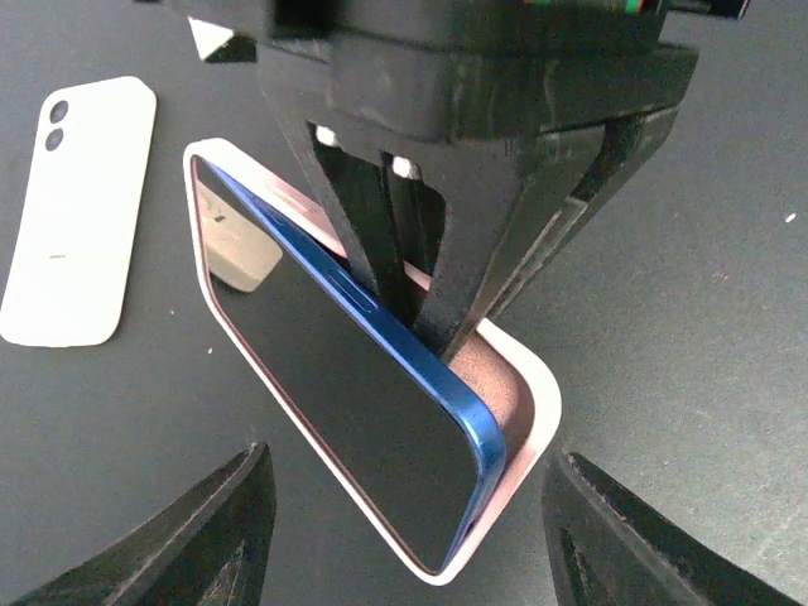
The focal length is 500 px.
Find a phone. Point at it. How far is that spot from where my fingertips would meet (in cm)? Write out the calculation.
Where the fingertips would meet: pixel (408, 478), depth ≈ 9.6 cm
Phone: pixel (63, 299), depth ≈ 25.4 cm
Ahead = object depth − fingertip depth = 25.4 − 9.6 = 15.8 cm
Right of the fingertips ≈ -17.8 cm
Down from the fingertips ≈ -3.7 cm
Distance = √(ahead² + right² + down²) = √(15.8² + (-17.8)² + (-3.7)²) = 24.1 cm
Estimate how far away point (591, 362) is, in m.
0.17
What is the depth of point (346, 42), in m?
0.05
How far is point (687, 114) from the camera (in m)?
0.18
